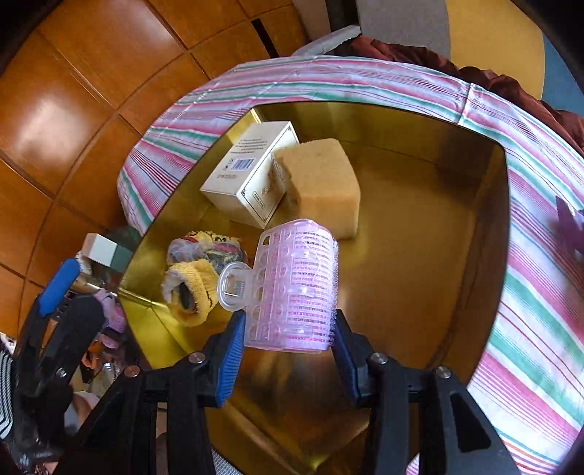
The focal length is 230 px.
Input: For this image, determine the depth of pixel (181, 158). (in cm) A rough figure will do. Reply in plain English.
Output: Pixel (181, 158) sits about 36 centimetres away.
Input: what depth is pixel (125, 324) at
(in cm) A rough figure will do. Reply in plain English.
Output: About 24 centimetres from the camera.
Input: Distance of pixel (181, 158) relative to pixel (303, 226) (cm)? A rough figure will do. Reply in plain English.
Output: Just about 36 centimetres.
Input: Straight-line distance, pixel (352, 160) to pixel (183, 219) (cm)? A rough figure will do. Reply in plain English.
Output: It's about 19 centimetres.
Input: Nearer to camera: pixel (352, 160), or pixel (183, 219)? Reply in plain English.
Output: Pixel (352, 160) is closer.
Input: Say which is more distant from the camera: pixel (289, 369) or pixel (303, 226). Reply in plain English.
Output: Pixel (289, 369) is further away.
